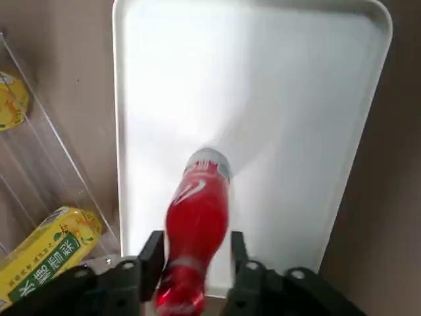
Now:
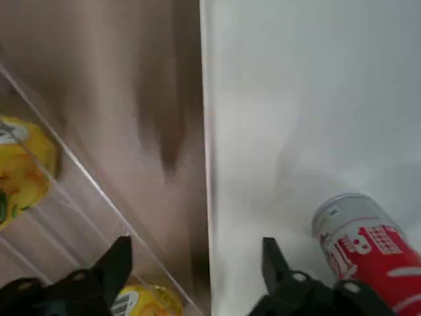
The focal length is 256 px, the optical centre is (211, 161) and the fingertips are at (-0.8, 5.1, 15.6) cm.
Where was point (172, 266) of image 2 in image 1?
[98, 195]
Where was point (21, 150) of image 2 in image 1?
[6, 88]
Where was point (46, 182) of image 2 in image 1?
[19, 114]
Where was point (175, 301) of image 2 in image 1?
[96, 221]
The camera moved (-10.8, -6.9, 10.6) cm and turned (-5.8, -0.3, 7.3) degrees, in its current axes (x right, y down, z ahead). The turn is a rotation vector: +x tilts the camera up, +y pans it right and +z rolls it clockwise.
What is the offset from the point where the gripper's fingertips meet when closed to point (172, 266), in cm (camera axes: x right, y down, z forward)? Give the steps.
Match in image 1: (98, 195)
Lens distortion: small
Without the rotation = (98, 195) rotated by (5.8, 0.3, -7.3) degrees = (104, 183)
Shift in y = 183 - 266 = -83 px
Pixels from centre = 183 - 161 = 22 px
Depth = (focal length * move down - pixels from centre * move ahead) / shift = (256 * (-6.9) - 22 * 10.6) / (-83) = (-1766.4 - 233.2) / (-83) = -1999.6 / (-83) = 24.1 cm
Right of the camera = (x - centre x) * depth / focal length = (172 - 211) * 24.1 / 256 = -3.7 cm
Down from the camera = (y - centre y) * depth / focal length = (266 - 161) * 24.1 / 256 = 9.9 cm
From the fingertips = (right, down, depth) - fingertips = (-3.7, 9.9, 24.1) - (-0.8, 5.1, 15.6) = (-2.9, 4.8, 8.5) cm
Between the fingers? no
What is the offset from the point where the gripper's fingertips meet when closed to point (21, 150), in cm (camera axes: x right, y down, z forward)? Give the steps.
Match in image 1: (6, 88)
Lens distortion: small
Without the rotation = (6, 88) rotated by (5.8, 0.3, -7.3) degrees = (-7, 87)
Shift in y = 87 - 150 = -63 px
Pixels from centre = 87 - 161 = -74 px
Depth = (focal length * move down - pixels from centre * move ahead) / shift = (256 * (-6.9) - (-74) * 10.6) / (-63) = (-1766.4 - (-784.4)) / (-63) = -982 / (-63) = 15.6 cm
Right of the camera = (x - centre x) * depth / focal length = (21 - 211) * 15.6 / 256 = -11.6 cm
Down from the camera = (y - centre y) * depth / focal length = (150 - 161) * 15.6 / 256 = -0.7 cm
From the fingertips = (right, down, depth) - fingertips = (-11.6, -0.7, 15.6) - (-0.8, 5.1, 15.6) = (-10.8, -5.8, 0.0) cm
Between the fingers? no
